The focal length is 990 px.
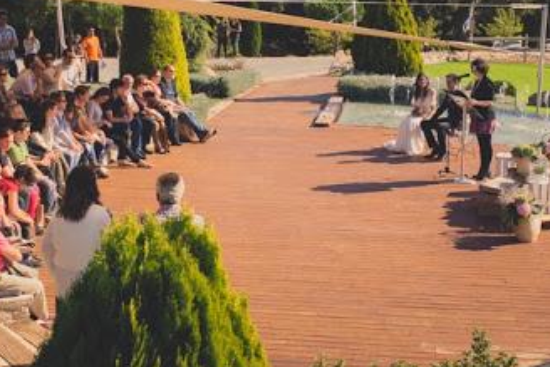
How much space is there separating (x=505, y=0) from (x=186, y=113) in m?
43.4

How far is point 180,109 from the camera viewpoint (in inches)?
646

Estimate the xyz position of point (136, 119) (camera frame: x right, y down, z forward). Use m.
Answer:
(-2.03, -0.93, 14.46)

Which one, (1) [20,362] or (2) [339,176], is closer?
(1) [20,362]

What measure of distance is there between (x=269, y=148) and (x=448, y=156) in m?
3.27

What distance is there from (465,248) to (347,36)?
22936 millimetres

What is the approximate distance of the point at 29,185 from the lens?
10111 millimetres

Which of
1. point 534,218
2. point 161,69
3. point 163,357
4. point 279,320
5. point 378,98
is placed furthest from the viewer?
point 378,98

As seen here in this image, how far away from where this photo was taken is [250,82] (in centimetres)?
2480

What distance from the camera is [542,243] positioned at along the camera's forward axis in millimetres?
10883

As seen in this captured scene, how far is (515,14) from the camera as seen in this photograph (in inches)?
1818

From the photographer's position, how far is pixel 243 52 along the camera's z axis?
130 ft

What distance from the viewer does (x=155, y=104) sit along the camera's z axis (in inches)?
615

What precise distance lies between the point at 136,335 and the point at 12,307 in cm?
457

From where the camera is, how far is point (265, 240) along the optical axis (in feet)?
35.4

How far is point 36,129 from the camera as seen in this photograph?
12.0m

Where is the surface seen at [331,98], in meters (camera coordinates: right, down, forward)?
(1.23, -1.88, 21.82)

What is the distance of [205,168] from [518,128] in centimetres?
703

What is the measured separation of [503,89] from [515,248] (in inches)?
485

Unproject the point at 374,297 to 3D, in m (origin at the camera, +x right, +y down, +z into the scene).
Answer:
(0.89, 1.02, 9.04)

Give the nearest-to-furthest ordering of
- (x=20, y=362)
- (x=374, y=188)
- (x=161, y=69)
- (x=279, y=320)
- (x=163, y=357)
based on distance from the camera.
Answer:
(x=163, y=357)
(x=20, y=362)
(x=279, y=320)
(x=374, y=188)
(x=161, y=69)

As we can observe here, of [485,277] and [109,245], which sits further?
[485,277]

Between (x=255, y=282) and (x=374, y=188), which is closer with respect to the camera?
(x=255, y=282)
